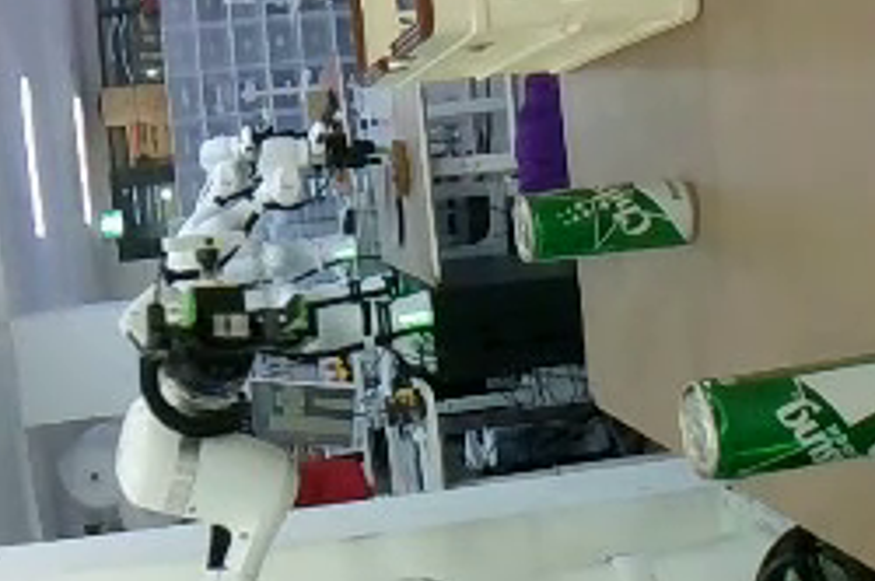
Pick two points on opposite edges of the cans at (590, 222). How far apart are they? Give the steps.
Actual size ≈ 14.2 cm
Edge pixels: (514, 231), (698, 210)
Size in pixels = √((698 - 514)² + (231 - 210)²) = 185 px
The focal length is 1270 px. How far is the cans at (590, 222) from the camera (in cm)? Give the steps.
Distance from the camera = focal length · actual size / size in pixels = 1270 · 14.2 / 185 = 97.5 cm
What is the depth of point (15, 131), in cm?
568.8
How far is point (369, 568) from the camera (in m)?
2.03
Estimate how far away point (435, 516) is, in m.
2.21
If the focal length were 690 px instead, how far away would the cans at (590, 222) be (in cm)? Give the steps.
Distance from the camera = focal length · actual size / size in pixels = 690 · 14.2 / 185 = 53.0 cm
